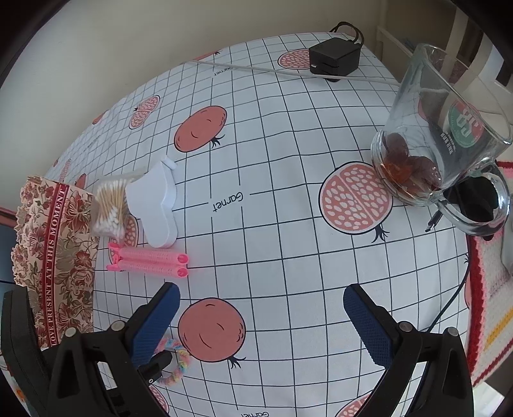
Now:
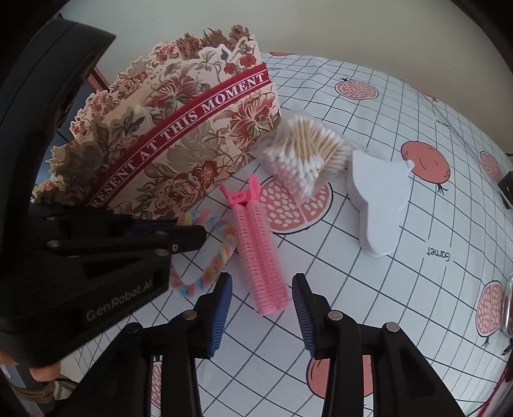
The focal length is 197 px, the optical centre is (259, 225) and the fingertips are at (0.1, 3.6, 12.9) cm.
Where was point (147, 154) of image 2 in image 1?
[50, 275]
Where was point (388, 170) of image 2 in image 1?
[147, 181]
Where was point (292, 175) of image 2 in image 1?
[108, 232]
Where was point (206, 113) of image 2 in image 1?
[55, 234]
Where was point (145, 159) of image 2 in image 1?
[51, 278]
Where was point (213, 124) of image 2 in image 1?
[62, 236]
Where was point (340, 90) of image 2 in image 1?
[132, 125]
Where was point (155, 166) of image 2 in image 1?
[57, 277]
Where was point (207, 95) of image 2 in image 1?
[48, 227]
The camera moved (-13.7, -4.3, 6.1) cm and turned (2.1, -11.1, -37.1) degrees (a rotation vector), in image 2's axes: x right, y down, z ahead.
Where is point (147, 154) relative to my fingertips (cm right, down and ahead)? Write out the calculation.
Match in image 1: (50, 275)
Lens distortion: too large to triangulate
Estimated depth ≈ 11.4 cm
Right of the camera ≈ -7.7 cm
Down from the camera ≈ -4.9 cm
From the fingertips = (right, down, depth) − fingertips = (-7.7, -4.9, 11.4) − (0.1, 3.6, 12.9) = (-7.8, -8.5, -1.5) cm
Would closing now pinch that exact spot? no
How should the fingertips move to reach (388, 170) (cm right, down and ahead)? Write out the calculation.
Match in image 1: (147, 181)
Lens distortion: too large to triangulate
Estimated depth ≈ 13.1 cm
Right of the camera ≈ 10.4 cm
Down from the camera ≈ -4.5 cm
From the fingertips = (right, down, depth) − fingertips = (10.4, -4.5, 13.1) − (0.1, 3.6, 12.9) = (10.3, -8.1, 0.2) cm
Would closing now pinch that exact spot? no
